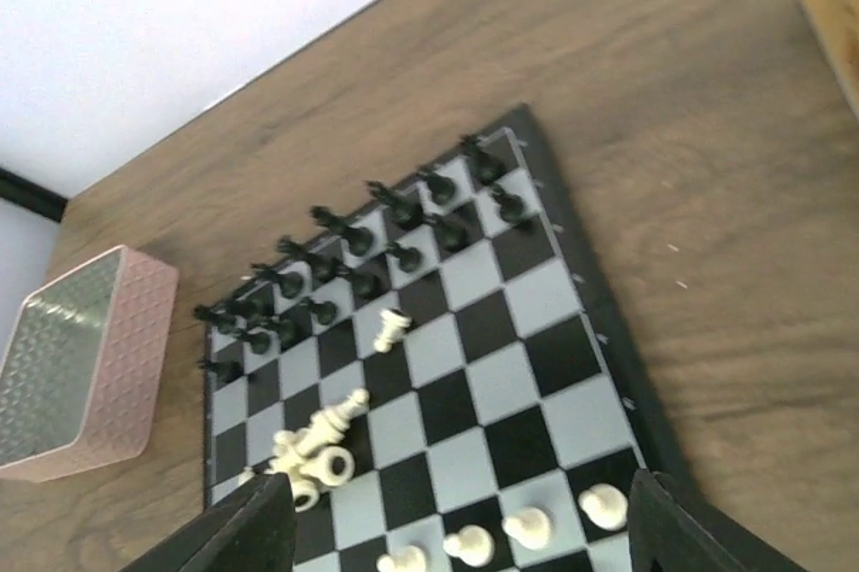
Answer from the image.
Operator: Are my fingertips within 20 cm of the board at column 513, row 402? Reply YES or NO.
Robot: YES
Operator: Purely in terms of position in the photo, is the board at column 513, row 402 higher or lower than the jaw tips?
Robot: higher
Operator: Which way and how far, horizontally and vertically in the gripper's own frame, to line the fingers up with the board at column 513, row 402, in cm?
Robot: right by 2.5 cm / down by 7.7 cm
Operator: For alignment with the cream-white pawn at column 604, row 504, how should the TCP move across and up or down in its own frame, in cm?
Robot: right by 5.6 cm / down by 8.8 cm
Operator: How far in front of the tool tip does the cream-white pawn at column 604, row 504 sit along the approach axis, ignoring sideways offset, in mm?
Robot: around 91 mm
